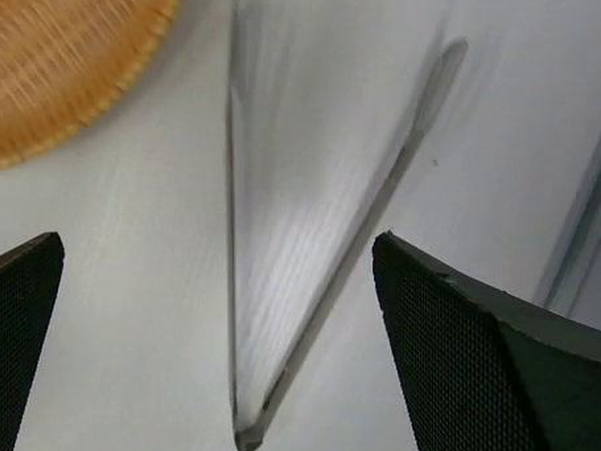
How far is it, along the gripper's heading, from the fingertips to the woven orange leaf-shaped dish at (40, 37) (mm)? A rough figure will do. Don't use digits. Answer: one hundred eighty-one millimetres
Is the woven orange leaf-shaped dish at (40, 37) rightward of where the gripper currently is? Answer yes or no. Answer: no
